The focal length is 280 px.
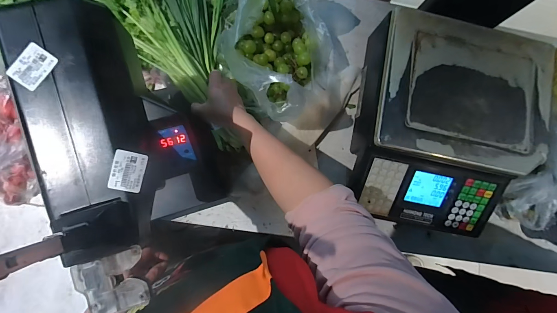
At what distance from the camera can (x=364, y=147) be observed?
562 mm

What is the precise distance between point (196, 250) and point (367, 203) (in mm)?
664

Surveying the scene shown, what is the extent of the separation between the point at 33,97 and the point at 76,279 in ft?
0.585

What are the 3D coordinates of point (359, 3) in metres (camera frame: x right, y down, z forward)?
(0.205, -0.389, 0.709)

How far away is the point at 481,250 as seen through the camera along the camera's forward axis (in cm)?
68.1

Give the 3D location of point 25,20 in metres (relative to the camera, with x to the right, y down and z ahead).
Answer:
(-0.242, -0.131, 0.268)

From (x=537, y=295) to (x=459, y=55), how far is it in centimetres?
66.6

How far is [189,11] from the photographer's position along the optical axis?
0.567 m

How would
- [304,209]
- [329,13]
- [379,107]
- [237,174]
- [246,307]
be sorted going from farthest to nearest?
[329,13] → [237,174] → [379,107] → [304,209] → [246,307]

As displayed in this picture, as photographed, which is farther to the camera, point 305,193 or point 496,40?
point 496,40

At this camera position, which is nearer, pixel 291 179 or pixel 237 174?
pixel 291 179

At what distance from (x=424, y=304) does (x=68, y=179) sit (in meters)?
0.338

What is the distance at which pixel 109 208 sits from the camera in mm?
257

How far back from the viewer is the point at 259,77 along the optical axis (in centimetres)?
39.2

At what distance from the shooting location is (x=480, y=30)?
552 mm

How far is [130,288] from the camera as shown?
279 millimetres

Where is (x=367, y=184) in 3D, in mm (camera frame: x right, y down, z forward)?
(184, 57, 574)

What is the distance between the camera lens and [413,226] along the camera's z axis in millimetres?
649

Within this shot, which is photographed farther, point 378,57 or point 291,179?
point 378,57

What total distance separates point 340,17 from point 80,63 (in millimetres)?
603

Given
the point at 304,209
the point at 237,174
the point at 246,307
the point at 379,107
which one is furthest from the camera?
the point at 237,174

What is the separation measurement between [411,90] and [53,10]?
537 millimetres

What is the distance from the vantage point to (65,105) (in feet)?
0.893
